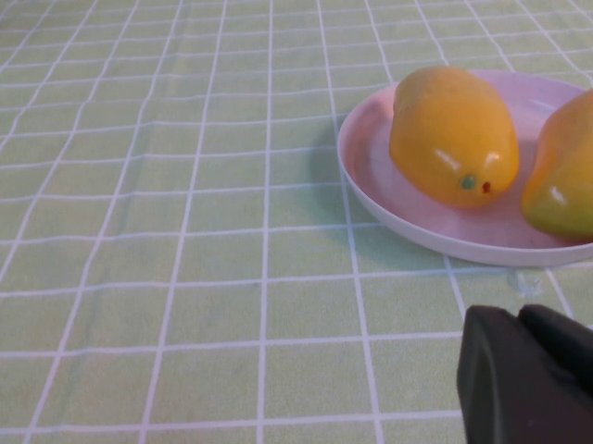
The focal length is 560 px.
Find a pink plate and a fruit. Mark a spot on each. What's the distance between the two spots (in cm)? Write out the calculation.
Pink plate: at (371, 175), depth ≈ 35.5 cm
Fruit: at (454, 134), depth ≈ 28.9 cm
Difference across the image ≈ 3.6 cm
Depth difference = 35.5 − 28.9 = 6.6 cm
Total distance = √(difference across the image² + depth difference²) = √(3.6² + 6.6²) = 7.5 cm
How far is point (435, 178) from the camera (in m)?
0.293
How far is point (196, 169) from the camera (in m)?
0.377
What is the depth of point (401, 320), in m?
0.273
